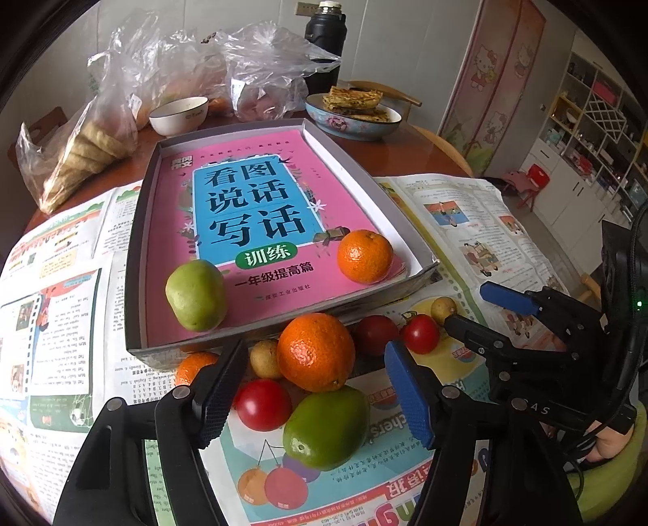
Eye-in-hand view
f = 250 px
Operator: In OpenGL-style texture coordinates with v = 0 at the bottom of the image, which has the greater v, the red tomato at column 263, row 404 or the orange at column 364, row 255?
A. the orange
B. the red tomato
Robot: A. the orange
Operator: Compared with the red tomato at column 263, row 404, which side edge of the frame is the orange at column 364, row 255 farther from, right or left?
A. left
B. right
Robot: A. left
